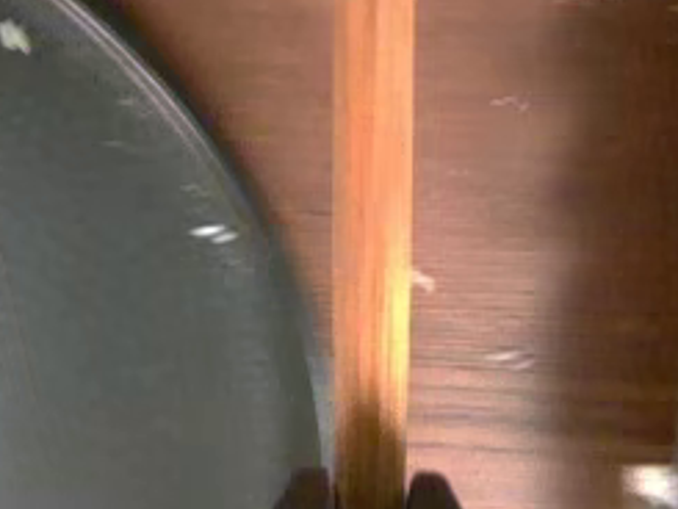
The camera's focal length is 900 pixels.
depth of the point at (34, 109)
A) 8.9 inches
B) 17.5 inches
=> A
Say which is more distant from the camera: the point at (106, 117) or the point at (435, 502).
A) the point at (106, 117)
B) the point at (435, 502)
=> A
Check which of the point at (438, 9) and the point at (477, 504) is farther from the camera.
A) the point at (477, 504)
B) the point at (438, 9)
=> A
I'd like the distance from the camera to the point at (601, 347).
A) 10.1 inches
B) 18.0 inches
=> A
Depth estimate for the point at (673, 125), please.
A) 17.8 inches
B) 34.8 inches
C) 9.1 inches
=> C
The point at (673, 125) and the point at (438, 9): distance?
A) 1.9 inches
B) 3.8 inches
C) 5.4 inches
D) 2.7 inches
=> D
